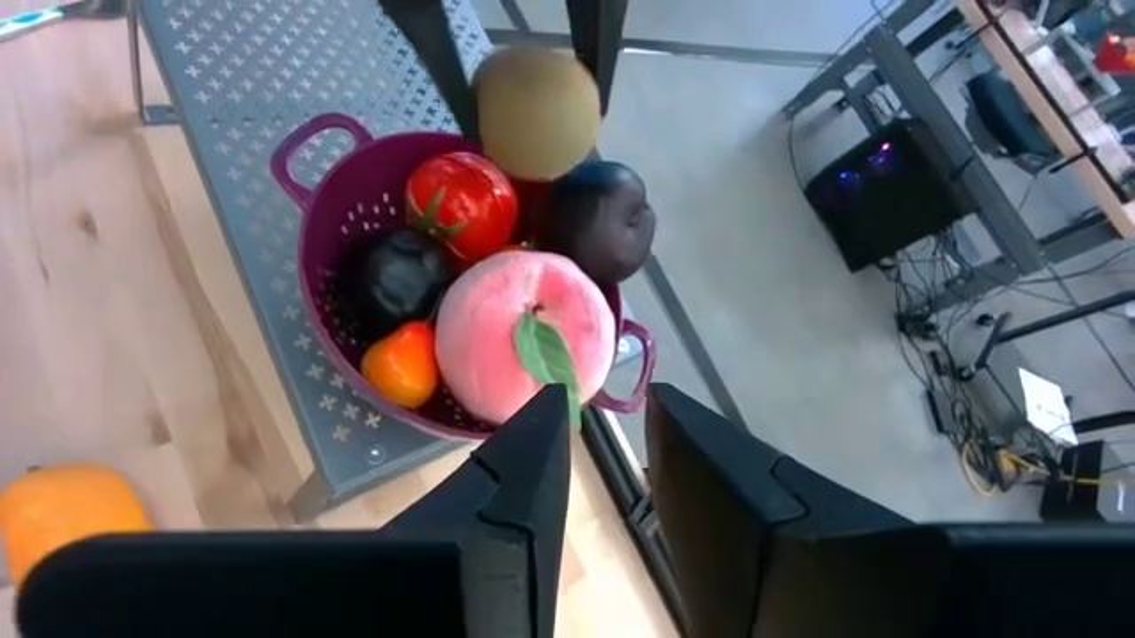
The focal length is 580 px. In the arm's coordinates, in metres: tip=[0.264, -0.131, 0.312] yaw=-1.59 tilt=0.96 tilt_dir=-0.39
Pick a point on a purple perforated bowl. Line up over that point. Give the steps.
Purple perforated bowl: at (348, 234)
Spot straight below the gripper: (342, 568)
Gap right in the image ≈ -0.048 m
Gap up in the image ≈ 0.121 m
Image right, in the arm's axes = (cos(yaw), sin(yaw)) = (cos(-1.59), sin(-1.59)) = (-0.019, -1.000)
Image up, in the arm's axes = (-sin(yaw), cos(yaw)) = (1.000, -0.019)
Move = gap right × image right + gap up × image up = -0.048 × (-0.019, -1.000) + 0.121 × (1.000, -0.019) = (0.122, 0.046) m
New position = tip + move = (0.264, -0.131) + (0.122, 0.046) = (0.386, -0.085) m
Length of the move = √(0.122² + 0.046²) = 0.130 m
Lined up to begin with (within 0.02 m)? 0.130 ≥ 0.02, so no
